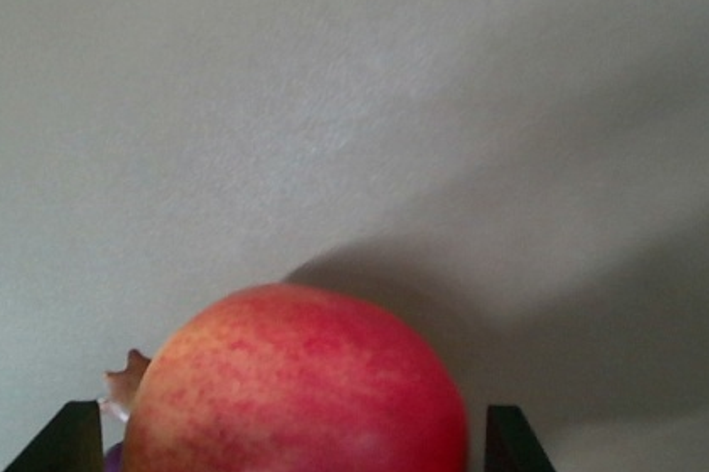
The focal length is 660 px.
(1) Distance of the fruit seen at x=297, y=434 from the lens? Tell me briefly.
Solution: Maybe 0.127m.
